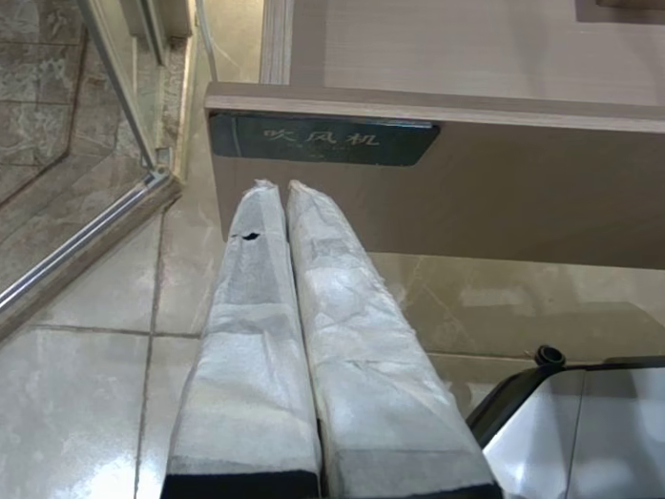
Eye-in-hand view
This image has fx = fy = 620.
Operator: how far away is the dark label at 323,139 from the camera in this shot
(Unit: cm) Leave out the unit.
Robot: 25.5
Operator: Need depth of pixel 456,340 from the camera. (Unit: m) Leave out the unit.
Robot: 0.643
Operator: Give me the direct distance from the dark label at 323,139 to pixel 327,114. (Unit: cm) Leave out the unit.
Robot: 1.8
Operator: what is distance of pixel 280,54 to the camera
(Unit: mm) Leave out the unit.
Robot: 314
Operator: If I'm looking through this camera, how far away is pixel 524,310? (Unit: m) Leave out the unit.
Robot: 0.662
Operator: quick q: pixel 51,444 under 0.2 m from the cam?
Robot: No.
